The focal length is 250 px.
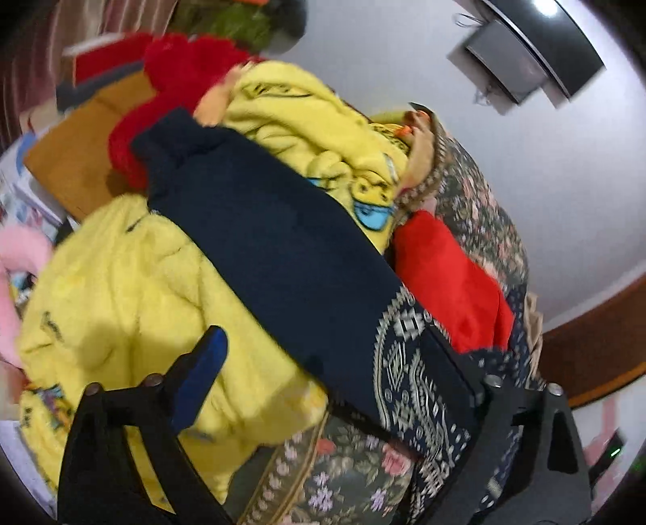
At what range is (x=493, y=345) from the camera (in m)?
0.287

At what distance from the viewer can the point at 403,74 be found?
3.064 feet

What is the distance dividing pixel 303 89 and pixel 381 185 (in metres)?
0.125

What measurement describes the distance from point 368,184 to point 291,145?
0.079 meters

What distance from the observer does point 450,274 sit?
0.919 ft

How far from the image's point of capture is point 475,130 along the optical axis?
0.980m

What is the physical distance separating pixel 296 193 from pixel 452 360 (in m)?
0.145

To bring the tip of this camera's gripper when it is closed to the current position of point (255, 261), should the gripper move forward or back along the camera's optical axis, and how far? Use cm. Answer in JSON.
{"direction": "forward", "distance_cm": 2.3}

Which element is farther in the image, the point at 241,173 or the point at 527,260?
the point at 527,260

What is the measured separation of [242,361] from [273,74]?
0.807 feet

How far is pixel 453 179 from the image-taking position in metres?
0.384

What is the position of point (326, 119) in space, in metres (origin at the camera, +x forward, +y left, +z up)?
(0.214, -0.003, 0.137)

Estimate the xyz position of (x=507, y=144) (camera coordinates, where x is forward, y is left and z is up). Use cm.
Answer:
(93.8, -98.0, 61.4)

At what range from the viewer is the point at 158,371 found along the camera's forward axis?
0.368ft

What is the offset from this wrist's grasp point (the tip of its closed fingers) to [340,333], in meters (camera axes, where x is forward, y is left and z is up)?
(0.027, -0.012, -0.013)

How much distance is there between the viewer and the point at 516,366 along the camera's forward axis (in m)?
0.250

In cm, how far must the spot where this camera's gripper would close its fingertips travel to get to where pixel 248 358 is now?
5.3

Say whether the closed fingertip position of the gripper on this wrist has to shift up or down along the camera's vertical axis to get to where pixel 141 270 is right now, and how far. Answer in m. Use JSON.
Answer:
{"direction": "up", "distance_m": 0.028}

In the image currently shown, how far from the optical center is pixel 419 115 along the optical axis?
407 millimetres

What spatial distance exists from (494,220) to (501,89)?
0.890m

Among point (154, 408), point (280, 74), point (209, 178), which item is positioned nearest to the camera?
point (154, 408)

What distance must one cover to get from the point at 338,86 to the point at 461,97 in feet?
2.158

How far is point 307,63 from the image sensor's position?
1.048m

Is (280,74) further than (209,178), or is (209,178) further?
(280,74)

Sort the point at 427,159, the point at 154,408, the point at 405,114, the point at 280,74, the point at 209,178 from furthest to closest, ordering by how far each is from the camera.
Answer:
the point at 405,114 → the point at 427,159 → the point at 280,74 → the point at 209,178 → the point at 154,408

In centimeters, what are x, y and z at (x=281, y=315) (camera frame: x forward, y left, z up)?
(15.2, 2.6, -3.5)

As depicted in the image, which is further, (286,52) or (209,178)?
(286,52)
